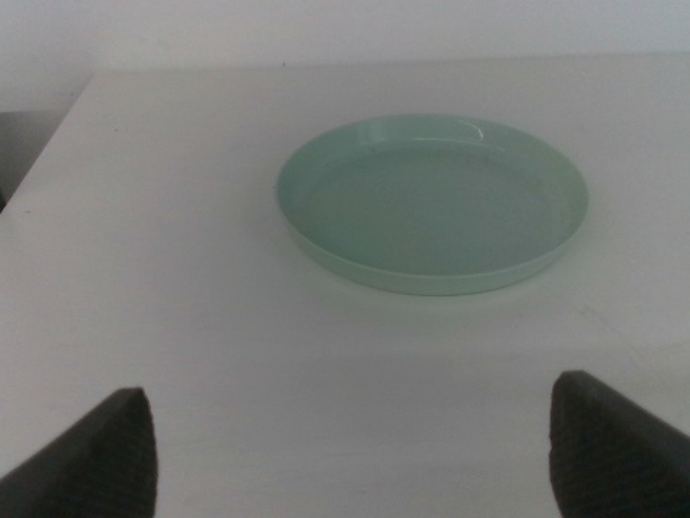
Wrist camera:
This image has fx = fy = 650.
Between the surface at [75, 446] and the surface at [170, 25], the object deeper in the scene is the surface at [170, 25].
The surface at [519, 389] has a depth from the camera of 29 cm.
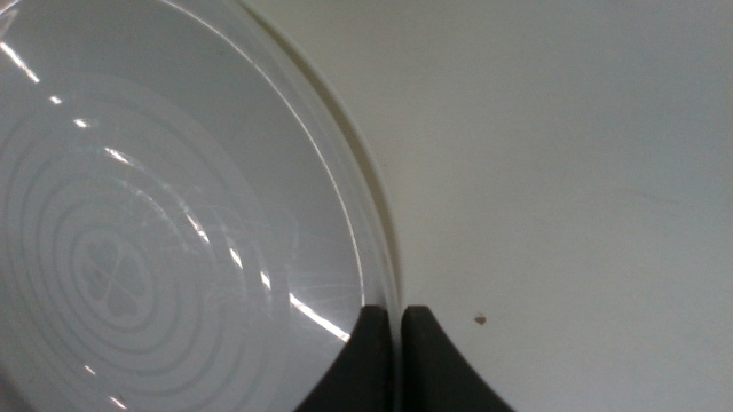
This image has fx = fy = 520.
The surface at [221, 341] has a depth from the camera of 15 cm.
